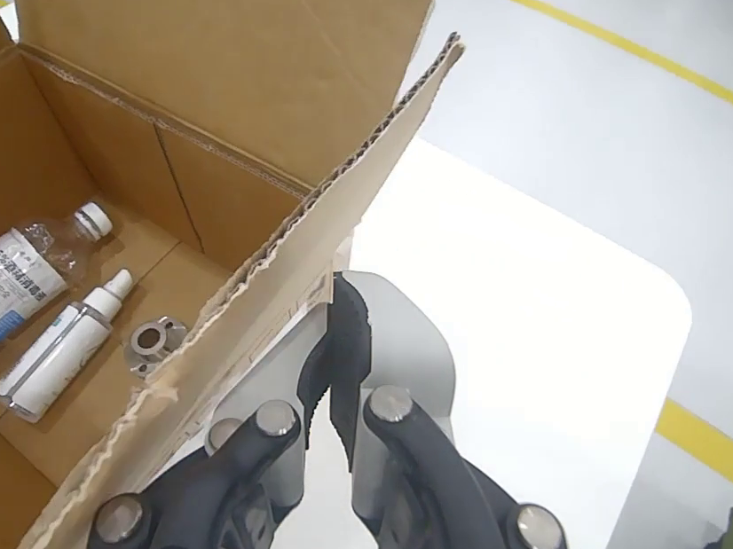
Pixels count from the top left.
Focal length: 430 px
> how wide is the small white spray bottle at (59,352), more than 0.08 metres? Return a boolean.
False
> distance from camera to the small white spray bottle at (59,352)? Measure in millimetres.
331 millimetres
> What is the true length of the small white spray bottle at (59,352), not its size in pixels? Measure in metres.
0.136 metres
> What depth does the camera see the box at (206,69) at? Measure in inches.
9.5 inches
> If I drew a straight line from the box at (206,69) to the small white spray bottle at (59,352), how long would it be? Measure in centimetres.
23.8 centimetres
